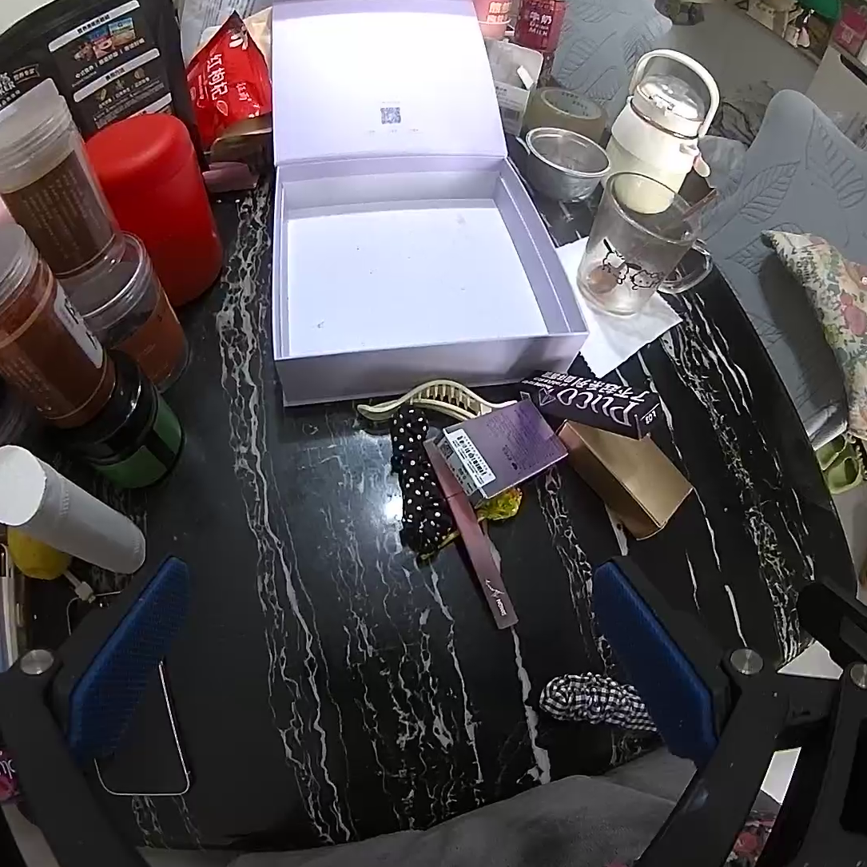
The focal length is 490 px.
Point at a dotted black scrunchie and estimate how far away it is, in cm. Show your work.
Pixel: (416, 479)
Opposite edges: (394, 409), (434, 555)
Size in the image = √((434 - 394)² + (555 - 409)²) = 151 px
Actual size ≈ 9.9 cm
Distance = focal length × actual size / size in the image = 490 × 9.9 / 151 = 32.1 cm
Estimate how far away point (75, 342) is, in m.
0.222
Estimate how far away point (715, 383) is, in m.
0.376
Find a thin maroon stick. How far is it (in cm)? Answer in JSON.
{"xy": [472, 553], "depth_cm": 29.1}
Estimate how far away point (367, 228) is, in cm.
43.4
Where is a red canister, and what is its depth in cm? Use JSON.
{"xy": [152, 209], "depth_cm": 29.9}
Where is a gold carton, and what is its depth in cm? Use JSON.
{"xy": [628, 475], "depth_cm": 29.5}
